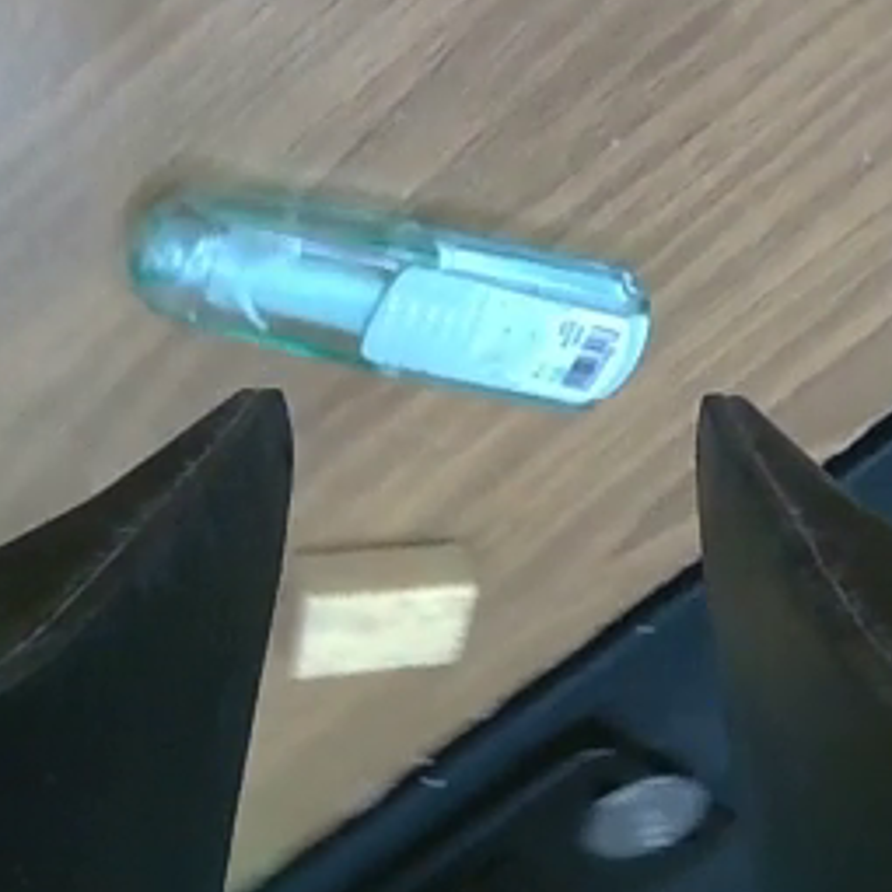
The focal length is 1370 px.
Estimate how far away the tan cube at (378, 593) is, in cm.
26.1
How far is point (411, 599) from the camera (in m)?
0.251
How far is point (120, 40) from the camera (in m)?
0.186
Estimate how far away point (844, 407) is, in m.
0.279
